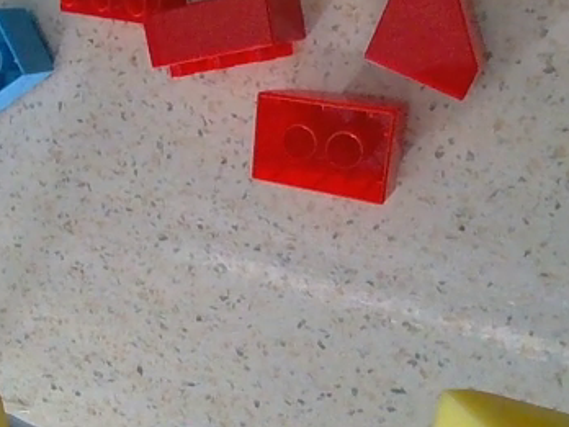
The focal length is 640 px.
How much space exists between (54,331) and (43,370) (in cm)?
2.8

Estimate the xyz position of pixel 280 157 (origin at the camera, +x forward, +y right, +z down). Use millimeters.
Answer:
(225, -2, -20)

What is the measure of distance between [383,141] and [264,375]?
12.5cm

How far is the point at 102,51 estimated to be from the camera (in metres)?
0.266

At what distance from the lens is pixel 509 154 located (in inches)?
8.63

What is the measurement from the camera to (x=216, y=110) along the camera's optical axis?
0.832 feet

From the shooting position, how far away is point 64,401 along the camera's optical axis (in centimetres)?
33.7

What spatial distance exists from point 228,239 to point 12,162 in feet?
0.398

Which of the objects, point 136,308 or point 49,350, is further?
point 49,350

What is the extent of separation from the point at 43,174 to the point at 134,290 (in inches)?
2.82

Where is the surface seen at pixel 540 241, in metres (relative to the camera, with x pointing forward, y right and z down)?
(0.224, 0.084, 0.009)

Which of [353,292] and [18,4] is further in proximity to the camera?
[18,4]

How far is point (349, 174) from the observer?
0.713 ft

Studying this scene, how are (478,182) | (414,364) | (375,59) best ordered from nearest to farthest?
1. (375,59)
2. (478,182)
3. (414,364)

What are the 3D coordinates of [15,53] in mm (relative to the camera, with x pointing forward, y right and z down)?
(254, -112, -67)

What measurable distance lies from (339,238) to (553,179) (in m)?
0.077

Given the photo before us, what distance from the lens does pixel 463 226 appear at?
232 mm

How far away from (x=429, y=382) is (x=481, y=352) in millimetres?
24

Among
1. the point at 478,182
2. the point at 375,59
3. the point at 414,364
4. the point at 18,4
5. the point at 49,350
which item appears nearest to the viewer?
the point at 375,59

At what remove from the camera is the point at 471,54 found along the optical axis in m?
0.185

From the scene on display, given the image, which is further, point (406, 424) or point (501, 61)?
point (406, 424)

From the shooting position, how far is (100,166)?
0.283 m

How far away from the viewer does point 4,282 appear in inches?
12.96
